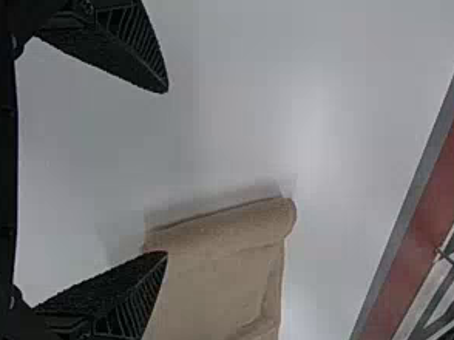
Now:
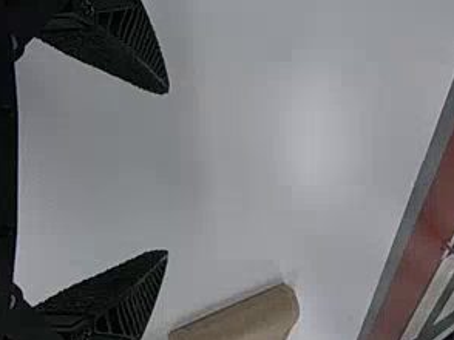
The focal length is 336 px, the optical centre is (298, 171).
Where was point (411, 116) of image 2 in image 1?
[406, 130]
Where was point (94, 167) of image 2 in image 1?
[135, 172]
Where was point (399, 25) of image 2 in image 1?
[397, 53]
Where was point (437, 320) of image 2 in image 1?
[428, 323]
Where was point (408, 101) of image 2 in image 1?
[403, 117]
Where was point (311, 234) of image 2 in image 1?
[312, 234]
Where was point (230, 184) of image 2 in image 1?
[245, 188]
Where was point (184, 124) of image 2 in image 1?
[211, 137]
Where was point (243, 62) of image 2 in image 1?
[263, 85]
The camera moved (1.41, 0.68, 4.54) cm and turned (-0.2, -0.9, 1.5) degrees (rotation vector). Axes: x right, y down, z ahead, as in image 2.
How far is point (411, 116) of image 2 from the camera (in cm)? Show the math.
In image 1: (406, 130)
Lens distortion: small
Without the rotation = (406, 130) rotated by (0.2, 0.9, -1.5) degrees = (411, 126)
Parallax in y = 126 - 116 = 10 px
Pixels from centre = 126 - 171 = -45 px
Depth = (focal length * move down - pixels from centre * move ahead) / parallax = (336 * 0.68 - (-45) * 4.54) / 10 = (228.48 - (-204.3)) / 10 = 432.78 / 10 = 43.3 cm
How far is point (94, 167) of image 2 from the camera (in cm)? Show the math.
In image 1: (135, 172)
Lens distortion: small
Without the rotation = (135, 172) rotated by (0.2, 0.9, -1.5) degrees = (142, 175)
Parallax in x = 142 - 94 = 48 px
Pixels from centre = 142 - 298 = -156 px
Depth = (focal length * move right - pixels from centre * move ahead) / parallax = (336 * 1.41 - (-156) * 4.54) / 48 = (473.76 - (-708.24)) / 48 = 1182 / 48 = 24.6 cm
